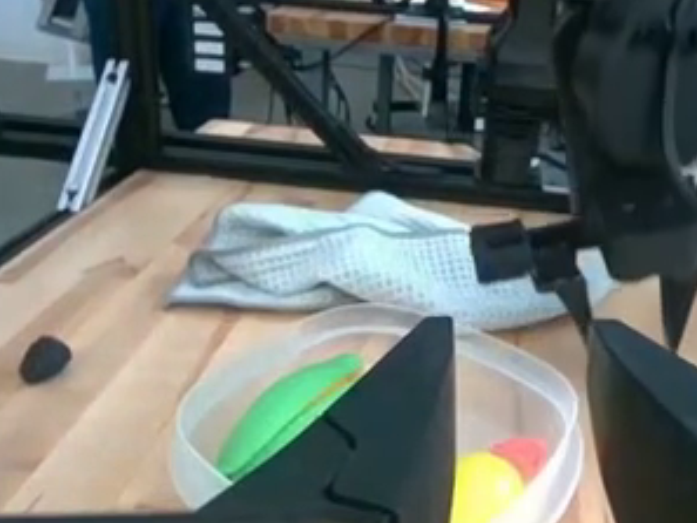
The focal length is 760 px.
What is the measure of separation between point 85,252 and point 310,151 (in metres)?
0.26

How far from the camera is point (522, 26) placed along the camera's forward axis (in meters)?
0.63

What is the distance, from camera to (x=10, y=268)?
1.952 feet

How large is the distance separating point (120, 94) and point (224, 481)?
0.50m

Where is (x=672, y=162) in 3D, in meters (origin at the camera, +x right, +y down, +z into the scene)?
(0.138, -0.042, 0.307)

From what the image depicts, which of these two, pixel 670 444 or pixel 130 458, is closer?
pixel 670 444

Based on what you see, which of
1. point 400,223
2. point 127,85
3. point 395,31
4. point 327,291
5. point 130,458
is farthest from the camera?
point 395,31

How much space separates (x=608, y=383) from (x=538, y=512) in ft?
0.85

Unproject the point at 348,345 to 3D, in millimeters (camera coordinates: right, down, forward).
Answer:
(2, 49, 458)

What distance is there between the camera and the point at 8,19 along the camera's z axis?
393.0 centimetres

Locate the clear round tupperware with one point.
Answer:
[519, 399]

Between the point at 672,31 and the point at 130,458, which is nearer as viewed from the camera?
the point at 672,31

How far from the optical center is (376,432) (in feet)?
0.24

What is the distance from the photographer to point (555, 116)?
0.68 metres

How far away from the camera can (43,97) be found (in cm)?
351.1

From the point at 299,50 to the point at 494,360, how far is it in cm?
150.4

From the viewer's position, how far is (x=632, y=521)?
0.275 feet

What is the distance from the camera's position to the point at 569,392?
1.238ft
